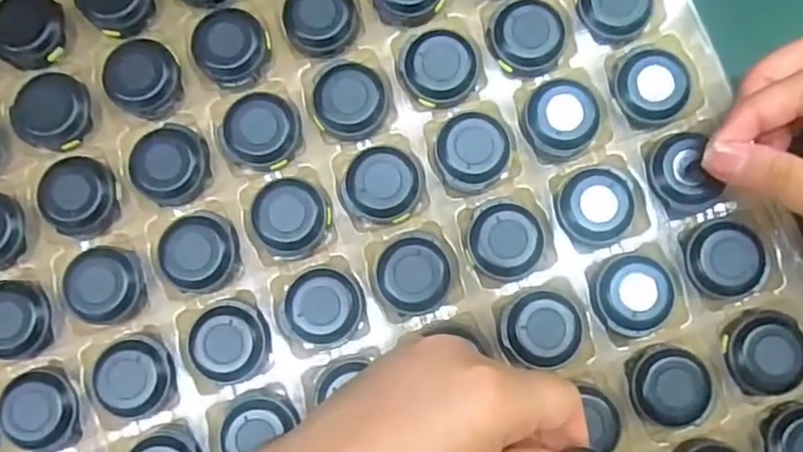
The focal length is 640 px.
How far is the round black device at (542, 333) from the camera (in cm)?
23.7
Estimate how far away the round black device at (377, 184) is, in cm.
24.3
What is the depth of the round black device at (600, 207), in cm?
24.2
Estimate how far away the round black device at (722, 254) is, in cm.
23.8
